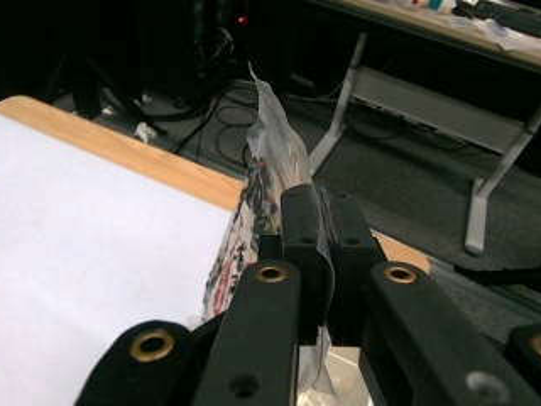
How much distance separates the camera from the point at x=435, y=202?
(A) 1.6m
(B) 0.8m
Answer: (A)
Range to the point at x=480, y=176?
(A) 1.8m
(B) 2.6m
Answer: (A)
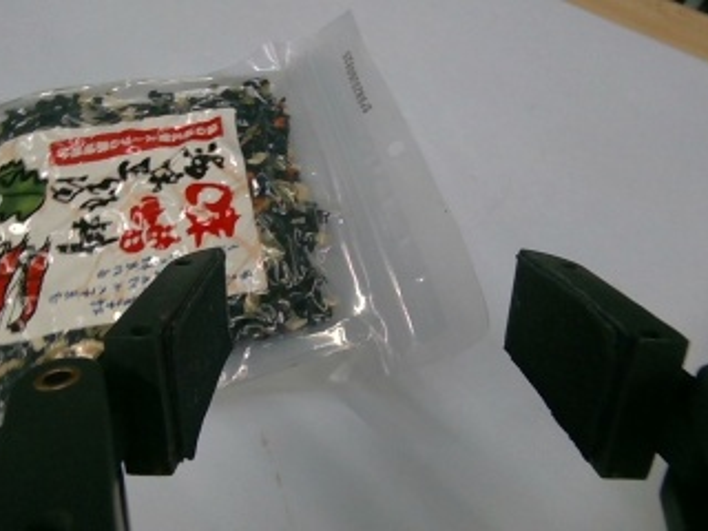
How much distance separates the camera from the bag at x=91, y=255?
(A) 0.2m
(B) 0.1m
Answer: (A)
